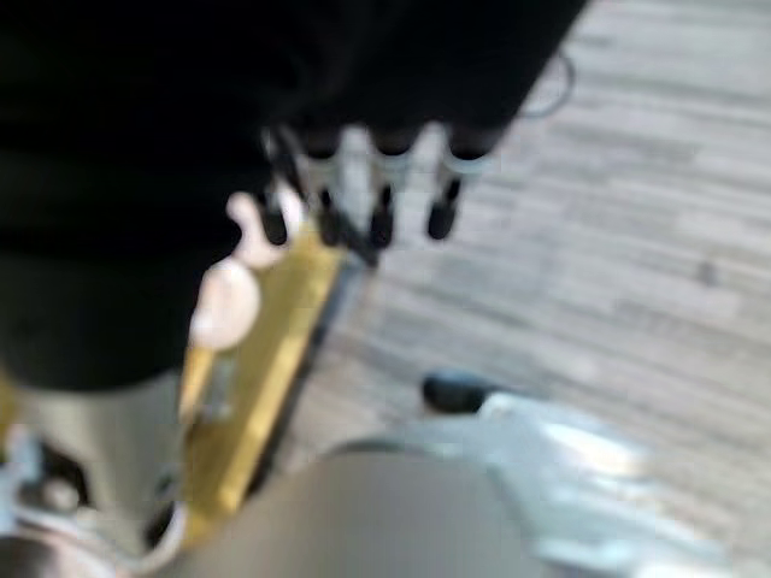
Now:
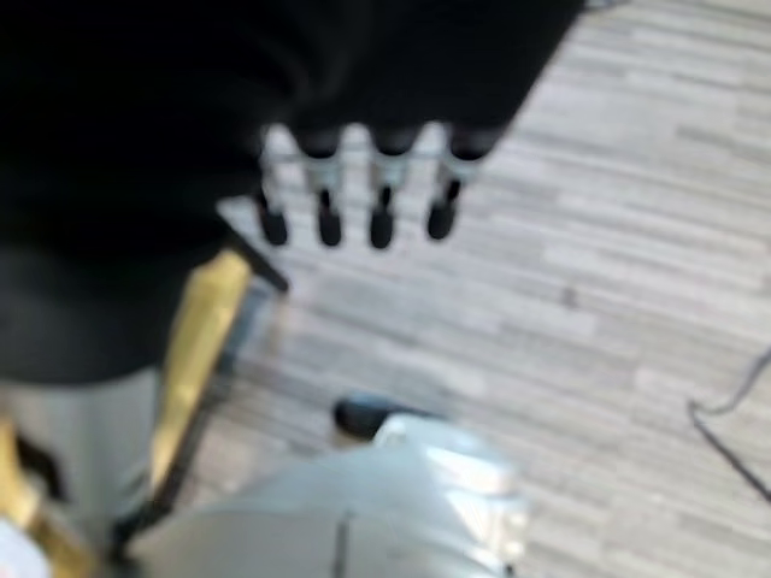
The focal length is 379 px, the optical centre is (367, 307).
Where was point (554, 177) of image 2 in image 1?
[690, 133]
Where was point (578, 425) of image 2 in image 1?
[710, 420]
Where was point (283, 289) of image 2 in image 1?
[373, 264]
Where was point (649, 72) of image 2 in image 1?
out of view
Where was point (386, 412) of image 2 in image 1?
[481, 391]
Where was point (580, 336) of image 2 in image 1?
[717, 318]
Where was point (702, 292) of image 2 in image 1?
out of view
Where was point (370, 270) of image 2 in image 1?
[465, 243]
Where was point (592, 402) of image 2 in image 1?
[729, 395]
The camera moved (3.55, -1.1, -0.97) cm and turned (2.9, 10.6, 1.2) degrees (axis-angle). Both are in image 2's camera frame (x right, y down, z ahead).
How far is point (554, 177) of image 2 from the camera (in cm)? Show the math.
In image 1: (690, 133)
Lens distortion: small
Corrected for the turn = (690, 133) rotated by (-2.9, -10.6, -1.2) degrees = (577, 170)
Parallax in x = 577 - 554 = 23 px
Pixels from centre = 577 - 367 = 210 px
Depth = (focal length * move right - pixels from centre * move ahead) / parallax = (379 * 3.55 - 210 * (-0.97)) / 23 = (1345.45 - (-203.7)) / 23 = 1549.15 / 23 = 67.4 cm
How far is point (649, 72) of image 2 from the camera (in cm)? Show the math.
In image 1: out of view, so can't triangulate
Estimated depth ~ 70.9 cm
